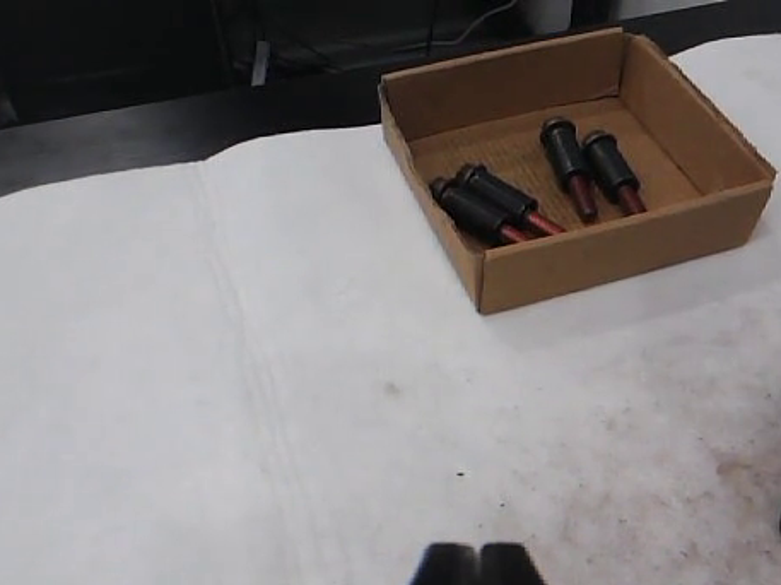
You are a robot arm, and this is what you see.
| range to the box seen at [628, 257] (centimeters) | 40.8 |
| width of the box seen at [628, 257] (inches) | 6.6 |
